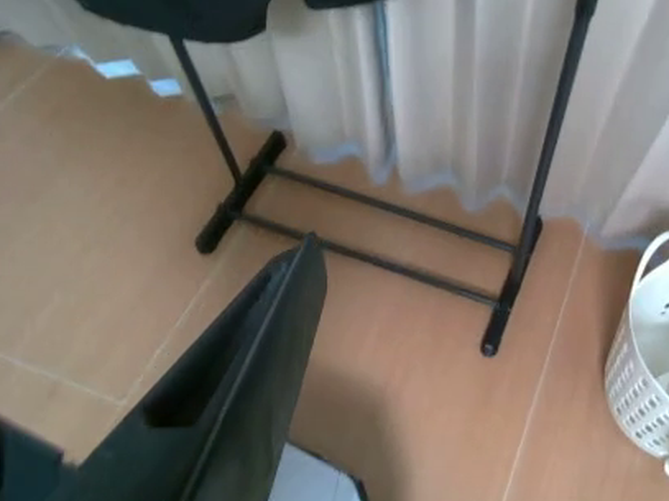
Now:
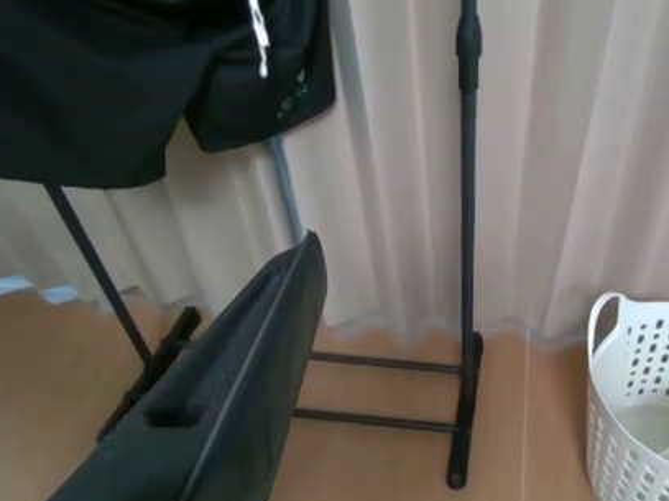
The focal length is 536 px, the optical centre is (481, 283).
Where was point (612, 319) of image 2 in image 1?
[667, 254]
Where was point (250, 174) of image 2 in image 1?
[349, 24]
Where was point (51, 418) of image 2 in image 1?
[158, 212]
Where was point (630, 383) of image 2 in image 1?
[667, 305]
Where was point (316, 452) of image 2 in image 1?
[374, 295]
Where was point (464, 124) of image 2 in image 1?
[570, 49]
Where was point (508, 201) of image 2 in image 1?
[602, 102]
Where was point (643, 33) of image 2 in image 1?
out of view
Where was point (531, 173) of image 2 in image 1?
[633, 80]
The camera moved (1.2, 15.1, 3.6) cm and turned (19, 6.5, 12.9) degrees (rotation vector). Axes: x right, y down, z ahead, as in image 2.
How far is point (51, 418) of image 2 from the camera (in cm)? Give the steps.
Same point in image 1: (158, 212)
Lens distortion: too large to triangulate
Depth by eye ~ 116.9 cm
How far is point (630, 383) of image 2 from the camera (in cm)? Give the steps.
Same point in image 1: (667, 305)
Lens distortion: small
Without the rotation = (667, 305) rotated by (-19, -6.5, -12.9) degrees = (630, 449)
Disparity in y = 449 - 383 = 66 px
Pixels from centre = 449 - 283 = 166 px
Depth = (focal length * move down - pixels from centre * move ahead) / disparity = (536 * 15.1 - 166 * 3.6) / 66 = (8093.6 - 597.6) / 66 = 7496 / 66 = 113.6 cm
